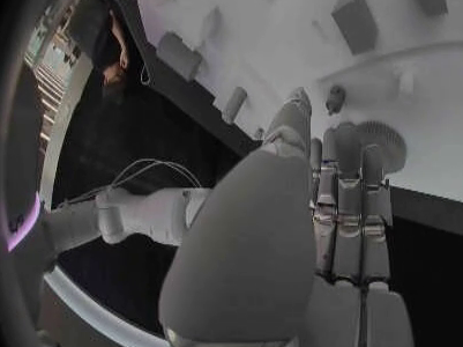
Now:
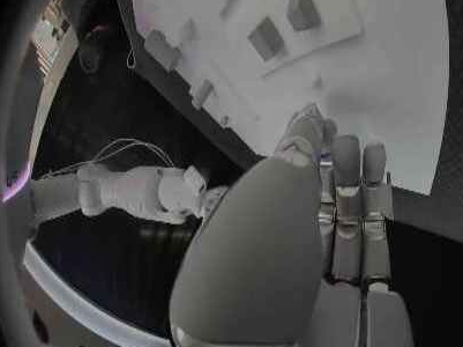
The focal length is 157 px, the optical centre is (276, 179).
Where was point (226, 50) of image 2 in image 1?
[268, 44]
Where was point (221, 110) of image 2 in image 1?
[255, 123]
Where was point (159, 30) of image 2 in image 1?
[174, 31]
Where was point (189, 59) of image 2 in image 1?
[213, 63]
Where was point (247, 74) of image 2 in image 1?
[298, 75]
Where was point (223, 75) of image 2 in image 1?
[261, 79]
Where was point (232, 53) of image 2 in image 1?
[278, 48]
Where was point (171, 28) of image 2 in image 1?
[189, 25]
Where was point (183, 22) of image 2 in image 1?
[205, 14]
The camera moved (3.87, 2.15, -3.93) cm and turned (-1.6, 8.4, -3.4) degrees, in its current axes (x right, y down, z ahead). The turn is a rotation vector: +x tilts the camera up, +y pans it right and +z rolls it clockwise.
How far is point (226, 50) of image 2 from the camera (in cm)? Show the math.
In image 1: (268, 44)
Lens distortion: too large to triangulate
Estimated depth ≈ 14.8 cm
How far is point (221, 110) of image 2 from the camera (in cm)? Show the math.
In image 1: (255, 123)
Lens distortion: too large to triangulate
Estimated depth ≈ 27.2 cm
